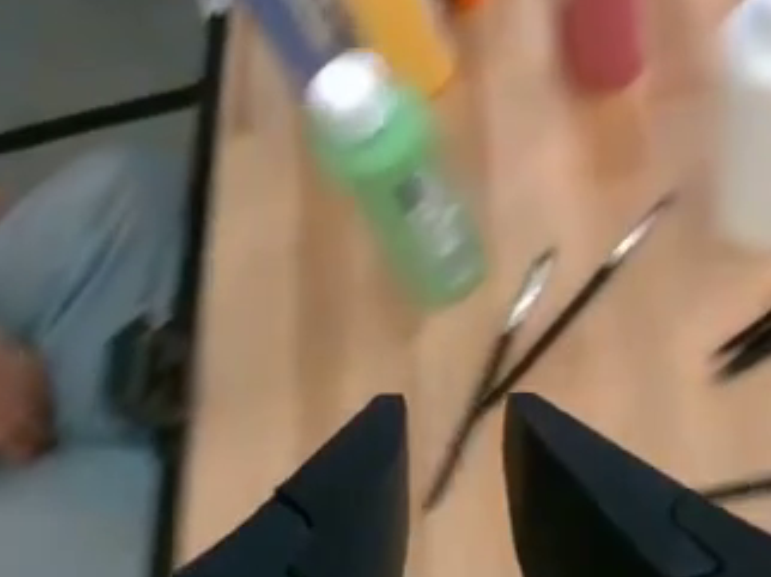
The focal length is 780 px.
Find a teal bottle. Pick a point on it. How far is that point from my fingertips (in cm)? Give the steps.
Where the fingertips would meet: pixel (469, 431), depth ≈ 10.9 cm
Teal bottle: pixel (367, 113), depth ≈ 31.0 cm
Ahead = object depth - fingertip depth = 31.0 - 10.9 = 20.1 cm
Right of the fingertips ≈ -2.1 cm
Down from the fingertips ≈ -9.3 cm
Straight-line distance = √(ahead² + right² + down²) = √(20.1² + (-2.1)² + (-9.3)²) = 22.2 cm
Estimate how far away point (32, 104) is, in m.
1.941
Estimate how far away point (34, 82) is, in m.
1.972
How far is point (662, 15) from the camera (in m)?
0.473
